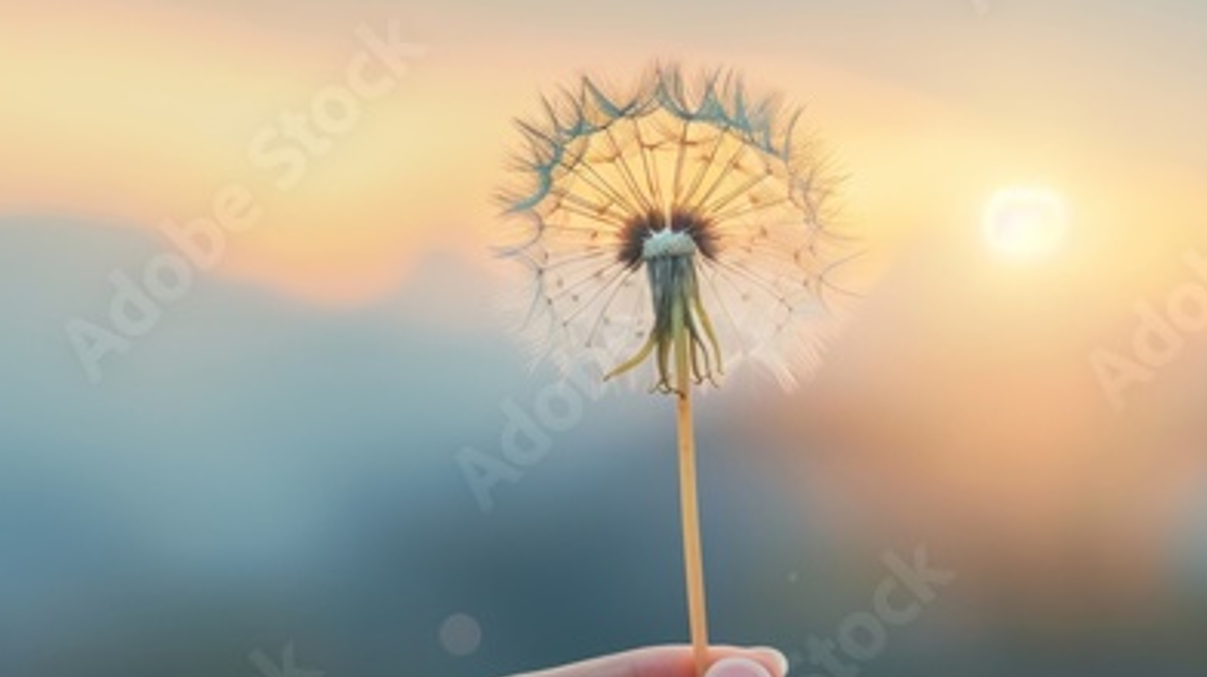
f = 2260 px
The distance from the dandelion stem at (x=691, y=509) to pixel (x=592, y=260) is 55 mm.
The direct distance between pixel (x=749, y=195) and pixel (x=765, y=155) works out to 8 mm.
The distance from the camera to pixel (x=765, y=155) is 368 mm.
The dandelion stem at (x=691, y=509) has a depth from the camera of 343 mm.
